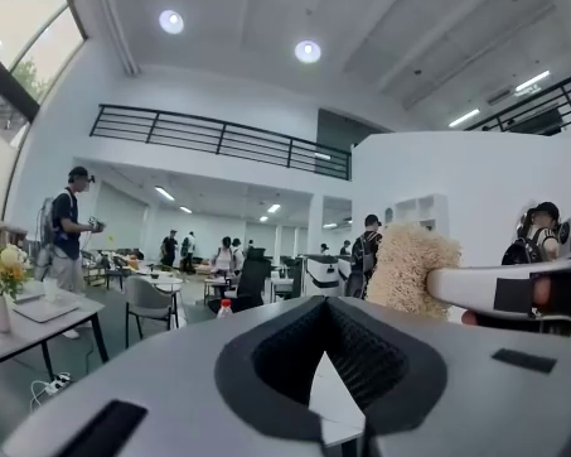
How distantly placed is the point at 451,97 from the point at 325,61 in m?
4.06

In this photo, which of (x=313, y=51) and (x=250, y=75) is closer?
(x=313, y=51)

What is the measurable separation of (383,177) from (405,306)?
11.533 ft

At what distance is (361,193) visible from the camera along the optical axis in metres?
3.71

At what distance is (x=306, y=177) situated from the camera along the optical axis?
3984 millimetres

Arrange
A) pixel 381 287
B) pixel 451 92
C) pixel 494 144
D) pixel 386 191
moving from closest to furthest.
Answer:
1. pixel 381 287
2. pixel 494 144
3. pixel 386 191
4. pixel 451 92

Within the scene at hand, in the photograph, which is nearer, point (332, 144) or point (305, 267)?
point (305, 267)

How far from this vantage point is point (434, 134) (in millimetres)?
2030

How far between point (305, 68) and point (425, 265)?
5440 millimetres

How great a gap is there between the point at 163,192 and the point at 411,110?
7.70 meters

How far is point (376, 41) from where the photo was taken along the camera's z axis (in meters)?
2.79

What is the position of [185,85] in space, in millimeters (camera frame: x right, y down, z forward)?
(-2400, -3093, 3462)

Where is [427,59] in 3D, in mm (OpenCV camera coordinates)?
(3366, -4148, 2742)

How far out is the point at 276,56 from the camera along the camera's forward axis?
3.47m

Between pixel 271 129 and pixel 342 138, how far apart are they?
1906mm

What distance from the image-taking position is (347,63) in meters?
3.66

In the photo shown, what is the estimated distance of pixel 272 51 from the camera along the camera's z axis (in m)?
3.35

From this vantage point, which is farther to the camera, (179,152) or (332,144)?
(332,144)

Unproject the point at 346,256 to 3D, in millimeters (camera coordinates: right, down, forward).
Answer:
(1087, 537, 3353)

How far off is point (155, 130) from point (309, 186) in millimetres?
3434

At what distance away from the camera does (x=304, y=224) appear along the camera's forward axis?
19.808 feet

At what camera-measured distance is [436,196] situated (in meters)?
1.90

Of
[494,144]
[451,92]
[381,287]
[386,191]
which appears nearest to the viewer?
[381,287]
